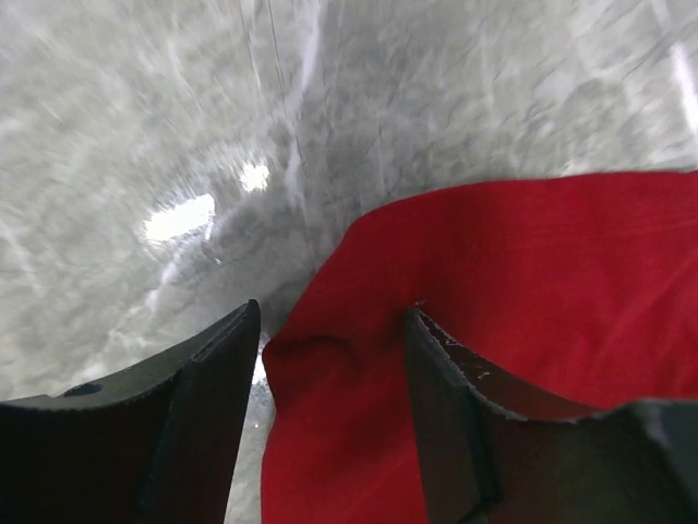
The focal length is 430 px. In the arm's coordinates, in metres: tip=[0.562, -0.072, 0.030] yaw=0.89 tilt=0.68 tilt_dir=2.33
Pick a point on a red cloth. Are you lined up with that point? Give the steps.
Red cloth: pixel (563, 277)
Spot straight below the gripper: (329, 312)
Error right in the image ≈ 0.088 m
Error up in the image ≈ 0.010 m
Image right, in the arm's axes = (cos(yaw), sin(yaw)) = (cos(0.89), sin(0.89)) = (0.629, 0.777)
Image up, in the arm's axes = (-sin(yaw), cos(yaw)) = (-0.777, 0.629)
Move = error right · image right + error up · image up = 0.088 · (0.629, 0.777) + 0.010 · (-0.777, 0.629) = (0.048, 0.075) m
Goal = tip + move = (0.562, -0.072) + (0.048, 0.075) = (0.610, 0.003) m
Length of the move = √(0.048² + 0.075²) = 0.089 m
Lined up (within 0.02 m)? 0.089 ≥ 0.02, so no
